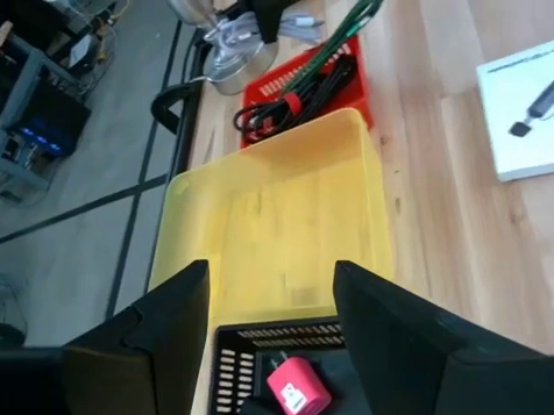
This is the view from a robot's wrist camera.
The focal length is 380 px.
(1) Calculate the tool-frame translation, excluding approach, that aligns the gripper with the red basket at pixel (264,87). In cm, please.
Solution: Right by 2.0 centimeters and up by 4.2 centimeters.
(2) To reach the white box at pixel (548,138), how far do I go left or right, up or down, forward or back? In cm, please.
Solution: Right by 22.2 centimeters, up by 1.2 centimeters and forward by 18.7 centimeters.
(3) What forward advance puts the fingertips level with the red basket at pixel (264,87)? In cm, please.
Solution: 41.4 centimeters.
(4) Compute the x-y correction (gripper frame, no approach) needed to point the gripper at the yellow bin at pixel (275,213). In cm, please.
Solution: Right by 3.0 centimeters and down by 9.6 centimeters.
